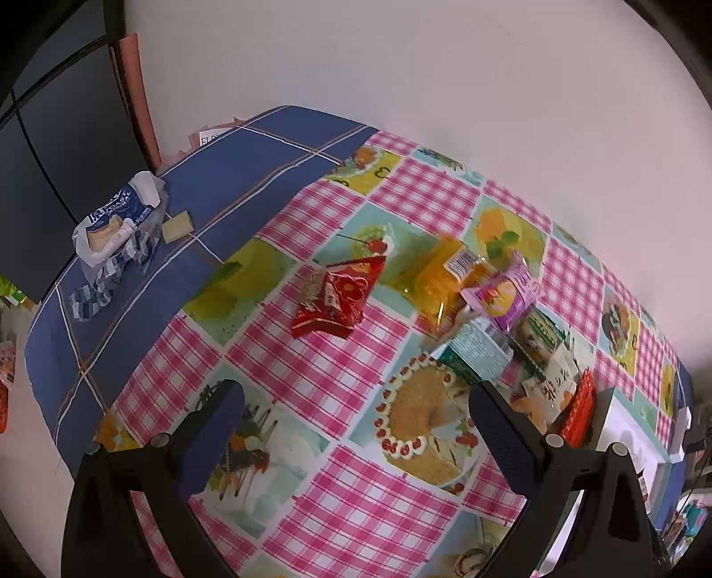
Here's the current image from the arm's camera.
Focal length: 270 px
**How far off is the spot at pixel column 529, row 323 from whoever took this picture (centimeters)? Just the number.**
23.2

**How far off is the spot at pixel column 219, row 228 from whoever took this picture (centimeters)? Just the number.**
27.9

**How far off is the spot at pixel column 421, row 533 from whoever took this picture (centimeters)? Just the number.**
16.0

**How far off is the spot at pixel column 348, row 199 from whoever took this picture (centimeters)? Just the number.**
31.5

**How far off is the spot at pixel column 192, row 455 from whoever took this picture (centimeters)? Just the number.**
6.0

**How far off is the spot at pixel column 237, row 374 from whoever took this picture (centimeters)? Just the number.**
20.9

